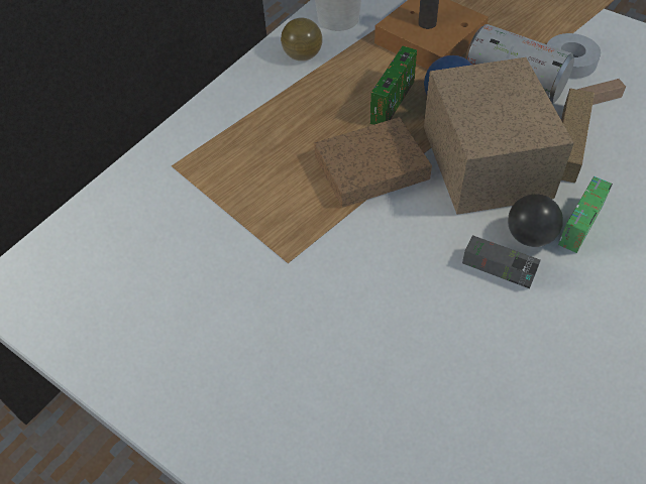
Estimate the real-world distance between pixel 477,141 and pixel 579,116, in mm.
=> 182
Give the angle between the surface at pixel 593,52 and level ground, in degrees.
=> 0
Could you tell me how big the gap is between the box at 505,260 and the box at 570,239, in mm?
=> 47
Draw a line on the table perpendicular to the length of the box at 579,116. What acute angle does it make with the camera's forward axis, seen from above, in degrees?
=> 71
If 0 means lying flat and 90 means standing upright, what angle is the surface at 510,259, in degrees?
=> 0
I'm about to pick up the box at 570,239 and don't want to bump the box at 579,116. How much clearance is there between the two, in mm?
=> 24
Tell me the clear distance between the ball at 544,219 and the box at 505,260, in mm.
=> 16
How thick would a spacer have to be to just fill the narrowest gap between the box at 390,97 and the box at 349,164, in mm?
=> 11
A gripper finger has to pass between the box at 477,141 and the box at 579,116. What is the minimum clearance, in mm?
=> 7
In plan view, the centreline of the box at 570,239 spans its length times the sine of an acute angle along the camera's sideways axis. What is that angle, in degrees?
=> 36
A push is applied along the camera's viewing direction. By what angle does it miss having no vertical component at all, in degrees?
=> 53
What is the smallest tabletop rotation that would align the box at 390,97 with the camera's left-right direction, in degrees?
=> 63
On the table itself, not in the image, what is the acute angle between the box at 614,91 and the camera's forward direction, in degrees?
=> 75
